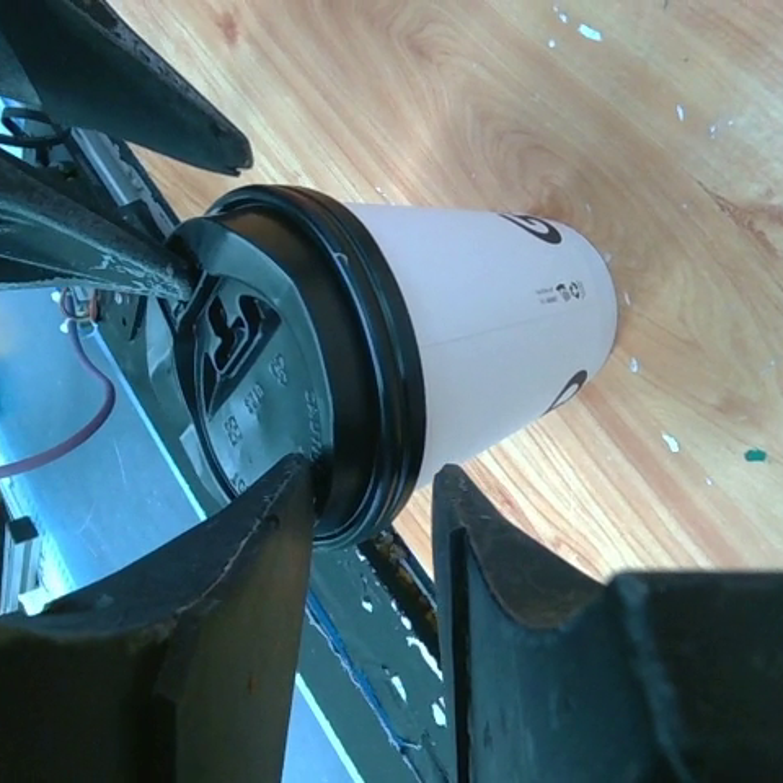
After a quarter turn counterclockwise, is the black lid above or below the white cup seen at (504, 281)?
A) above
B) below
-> B
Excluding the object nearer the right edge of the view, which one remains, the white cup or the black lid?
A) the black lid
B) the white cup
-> A
